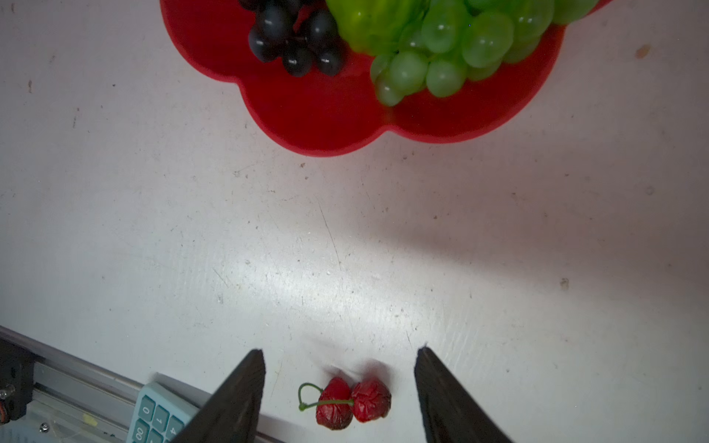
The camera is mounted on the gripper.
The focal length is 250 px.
Q: Does the ray from the fingers go within 50 mm of the red scalloped fruit bowl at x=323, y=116? (Y/N)
A: N
Q: How far to go forward till I'm level with the red scalloped fruit bowl (millimeters)? Reply in plain English.
A: The forward offset of the red scalloped fruit bowl from the gripper's fingertips along the tool axis is 103 mm.
